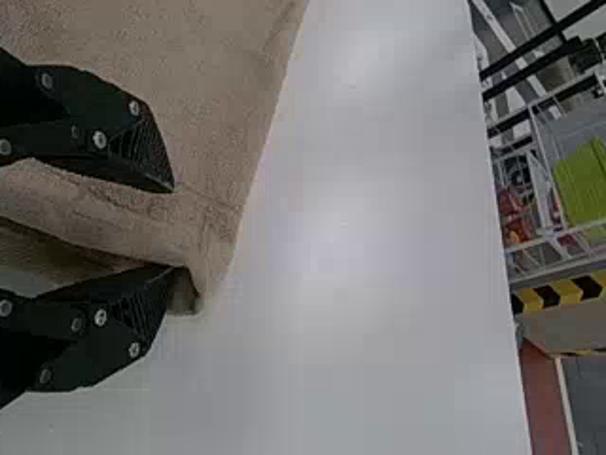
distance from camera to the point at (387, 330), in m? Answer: Estimated at 0.332 meters.
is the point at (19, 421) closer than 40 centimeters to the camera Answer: Yes
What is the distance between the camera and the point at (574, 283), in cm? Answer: It's 200.1 centimeters away.
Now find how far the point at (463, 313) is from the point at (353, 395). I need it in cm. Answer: Close to 19.4 centimeters.
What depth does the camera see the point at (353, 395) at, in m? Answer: Close to 0.282 meters.
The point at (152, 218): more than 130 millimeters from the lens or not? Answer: Yes
